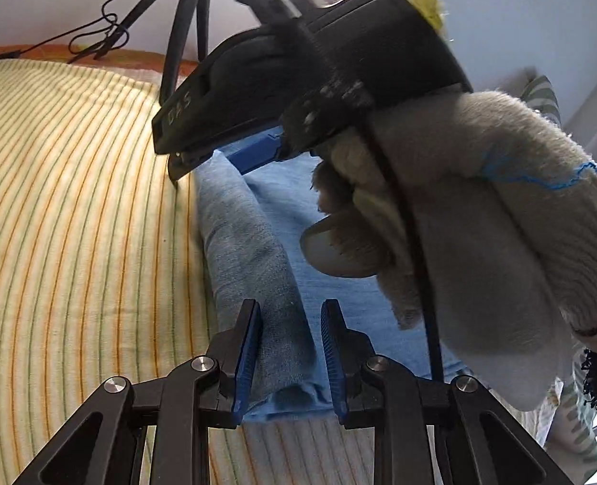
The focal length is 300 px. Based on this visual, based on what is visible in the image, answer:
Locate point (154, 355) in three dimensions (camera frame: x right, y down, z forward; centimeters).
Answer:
(-7.7, 6.2, 13.7)

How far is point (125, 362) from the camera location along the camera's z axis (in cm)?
12.6

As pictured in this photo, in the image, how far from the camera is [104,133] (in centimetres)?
20.2

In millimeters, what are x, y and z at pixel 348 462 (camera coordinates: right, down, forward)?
(32, 141, 147)

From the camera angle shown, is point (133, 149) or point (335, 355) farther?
point (133, 149)

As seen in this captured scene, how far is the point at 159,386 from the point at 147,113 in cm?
27.0

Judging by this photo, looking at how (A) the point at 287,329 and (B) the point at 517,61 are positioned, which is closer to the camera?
(A) the point at 287,329

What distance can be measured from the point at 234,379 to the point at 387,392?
0.132 ft

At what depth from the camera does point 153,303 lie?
0.155m

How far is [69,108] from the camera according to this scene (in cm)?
19.2

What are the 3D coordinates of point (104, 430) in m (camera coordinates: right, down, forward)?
(-0.044, 0.044, 0.046)

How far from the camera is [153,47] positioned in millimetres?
285

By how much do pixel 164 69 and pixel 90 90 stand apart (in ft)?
0.287

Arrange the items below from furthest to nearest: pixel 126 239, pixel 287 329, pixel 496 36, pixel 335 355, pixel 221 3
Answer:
pixel 496 36
pixel 221 3
pixel 126 239
pixel 287 329
pixel 335 355

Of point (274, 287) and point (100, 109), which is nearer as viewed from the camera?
point (274, 287)

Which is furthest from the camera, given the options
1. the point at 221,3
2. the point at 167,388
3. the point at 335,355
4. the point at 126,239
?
the point at 221,3

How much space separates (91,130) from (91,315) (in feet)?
0.544

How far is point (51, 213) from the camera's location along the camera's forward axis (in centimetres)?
14.2

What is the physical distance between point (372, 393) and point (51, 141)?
0.270 metres

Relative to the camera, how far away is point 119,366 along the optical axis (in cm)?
12.3

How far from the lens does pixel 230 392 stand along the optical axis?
0.228 feet

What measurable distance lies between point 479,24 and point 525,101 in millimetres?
245

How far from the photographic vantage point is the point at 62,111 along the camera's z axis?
7.33 inches
